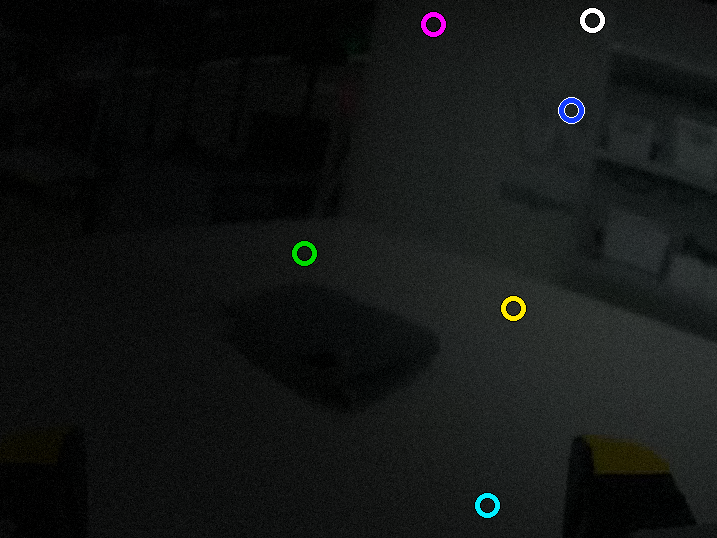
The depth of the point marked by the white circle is 2.13 m.
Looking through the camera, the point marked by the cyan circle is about 0.28 m away.
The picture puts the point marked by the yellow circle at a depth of 0.80 m.
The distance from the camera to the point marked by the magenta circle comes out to 2.51 m.
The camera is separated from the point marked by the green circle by 0.89 m.
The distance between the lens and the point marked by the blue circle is 2.34 m.
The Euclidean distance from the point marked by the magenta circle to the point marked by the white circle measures 1.13 m.
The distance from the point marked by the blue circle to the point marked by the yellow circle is 2.18 m.
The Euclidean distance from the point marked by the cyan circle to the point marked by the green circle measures 0.68 m.
